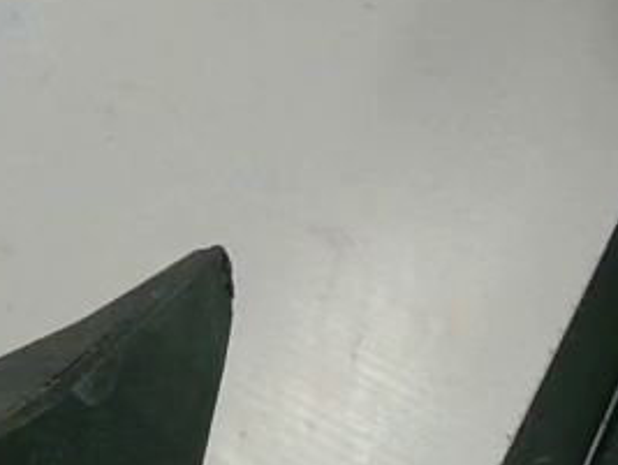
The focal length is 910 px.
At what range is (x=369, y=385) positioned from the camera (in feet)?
1.320

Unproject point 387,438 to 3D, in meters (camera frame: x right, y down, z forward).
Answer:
(0.035, 0.087, 0.395)

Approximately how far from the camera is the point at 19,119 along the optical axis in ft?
1.415

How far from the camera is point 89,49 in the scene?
0.447 meters

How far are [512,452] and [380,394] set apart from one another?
0.064 m

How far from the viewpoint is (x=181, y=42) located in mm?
454

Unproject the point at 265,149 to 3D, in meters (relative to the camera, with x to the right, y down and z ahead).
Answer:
(-0.020, -0.040, 0.438)

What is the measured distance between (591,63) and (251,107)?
18.7cm

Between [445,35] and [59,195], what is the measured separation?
0.207m

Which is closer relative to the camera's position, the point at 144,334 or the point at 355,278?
the point at 144,334

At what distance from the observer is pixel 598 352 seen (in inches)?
16.49

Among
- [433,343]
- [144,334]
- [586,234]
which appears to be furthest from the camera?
[586,234]

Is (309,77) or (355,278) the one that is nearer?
(355,278)

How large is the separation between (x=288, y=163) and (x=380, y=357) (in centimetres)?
10.2

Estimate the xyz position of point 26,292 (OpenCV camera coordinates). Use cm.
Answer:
(-11.5, 2.4, 40.3)

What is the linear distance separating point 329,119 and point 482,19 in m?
0.107

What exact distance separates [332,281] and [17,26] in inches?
7.56

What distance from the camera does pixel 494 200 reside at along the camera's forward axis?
0.441 meters

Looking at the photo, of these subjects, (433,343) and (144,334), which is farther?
(433,343)

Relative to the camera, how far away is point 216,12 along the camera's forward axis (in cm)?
46.3

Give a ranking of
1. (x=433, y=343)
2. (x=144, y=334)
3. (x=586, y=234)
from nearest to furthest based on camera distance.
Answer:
(x=144, y=334)
(x=433, y=343)
(x=586, y=234)

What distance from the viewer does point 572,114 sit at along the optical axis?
1.524 feet

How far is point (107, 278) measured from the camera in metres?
0.408
